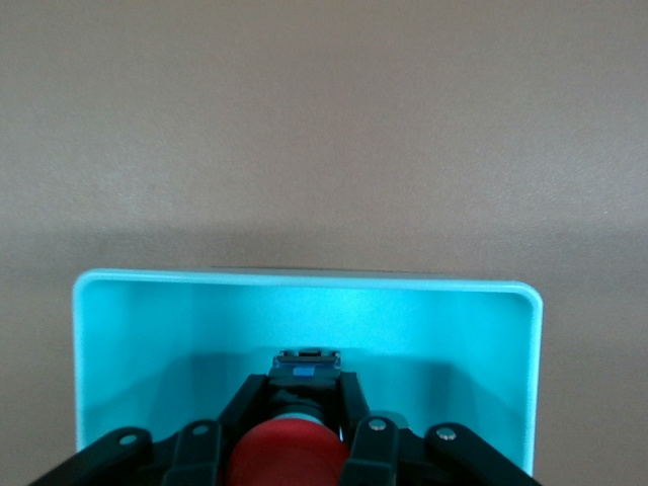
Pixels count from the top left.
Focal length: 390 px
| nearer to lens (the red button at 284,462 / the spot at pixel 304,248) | The red button at 284,462 |
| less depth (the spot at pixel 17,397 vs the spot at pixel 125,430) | The spot at pixel 125,430 |
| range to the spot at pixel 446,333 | 18 cm |
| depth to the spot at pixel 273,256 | 19 cm |
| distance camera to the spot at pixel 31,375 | 20 cm |
